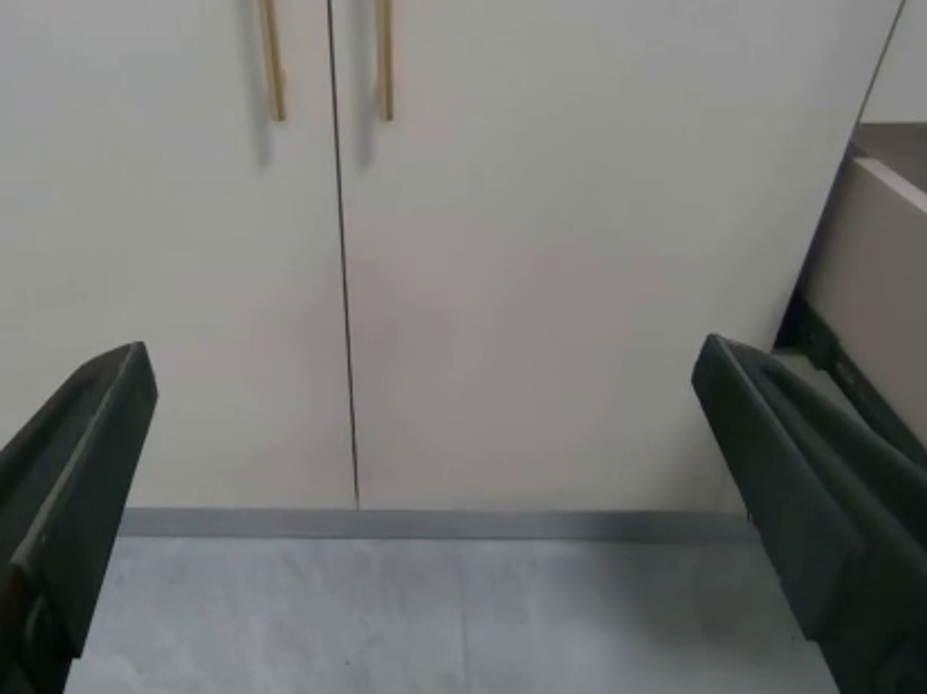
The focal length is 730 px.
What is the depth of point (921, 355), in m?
0.53
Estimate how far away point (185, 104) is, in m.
0.57
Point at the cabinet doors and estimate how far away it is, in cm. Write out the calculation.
Pixel: (557, 209)
Edges: (346, 247), (806, 247)
Apparent size = 806 - 346 = 460 px
True size ~ 40.3 cm
Depth = focal length * true size / apparent size = 730 * 40.3 / 460 = 64.0 cm
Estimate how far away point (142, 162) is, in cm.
60.2
